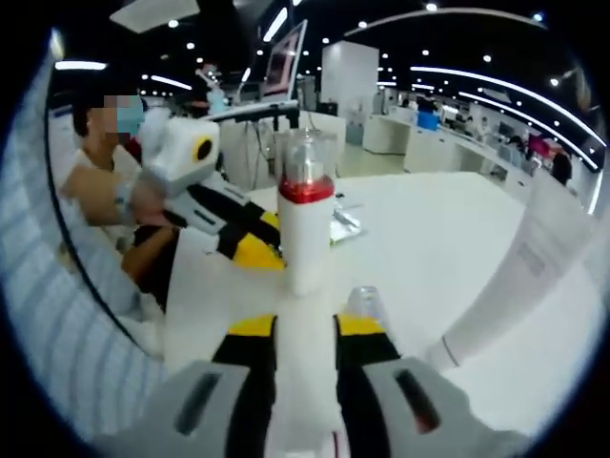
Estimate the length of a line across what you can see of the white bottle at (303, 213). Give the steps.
Actual size ~ 4.3 cm
Edge pixels: (278, 213), (332, 213)
Size in pixels = 332 - 278 = 54 px
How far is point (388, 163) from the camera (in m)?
2.834
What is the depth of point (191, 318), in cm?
18.2
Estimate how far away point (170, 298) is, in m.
0.198
